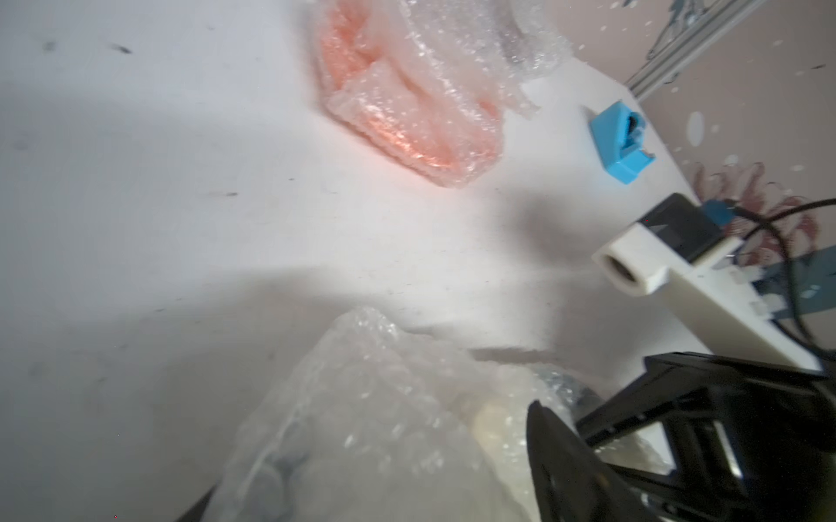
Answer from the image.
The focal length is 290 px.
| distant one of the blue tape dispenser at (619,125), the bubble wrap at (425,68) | the blue tape dispenser |
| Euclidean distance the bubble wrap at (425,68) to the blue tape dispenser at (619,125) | 34.7 centimeters |
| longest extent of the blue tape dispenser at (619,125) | 9.8 centimeters |
